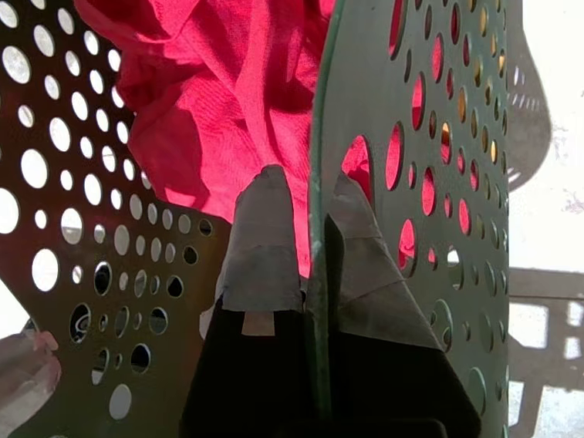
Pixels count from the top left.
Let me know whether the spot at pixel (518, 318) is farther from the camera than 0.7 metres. Nope
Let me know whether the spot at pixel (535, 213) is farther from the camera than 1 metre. Nope
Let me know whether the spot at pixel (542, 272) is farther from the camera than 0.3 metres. Yep
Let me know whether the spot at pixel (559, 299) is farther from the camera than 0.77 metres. Nope
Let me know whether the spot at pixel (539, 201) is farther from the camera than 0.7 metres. Nope
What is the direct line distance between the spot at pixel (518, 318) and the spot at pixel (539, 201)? 13.4 centimetres
